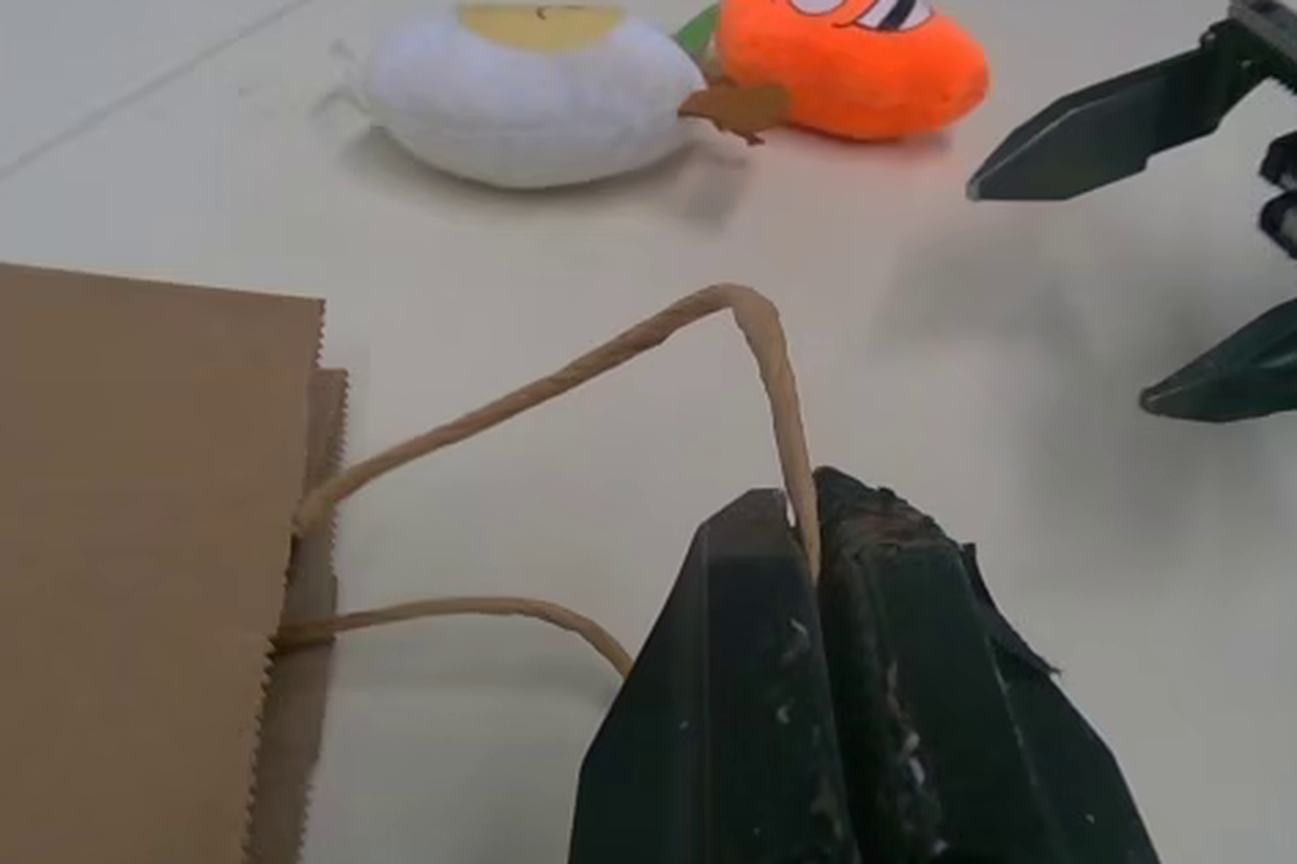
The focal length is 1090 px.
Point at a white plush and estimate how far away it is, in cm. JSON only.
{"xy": [505, 116], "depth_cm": 29.7}
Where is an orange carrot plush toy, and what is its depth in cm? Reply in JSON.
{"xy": [870, 64], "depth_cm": 34.8}
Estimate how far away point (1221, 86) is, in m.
0.268
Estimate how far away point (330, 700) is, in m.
0.192
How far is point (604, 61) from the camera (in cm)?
30.1
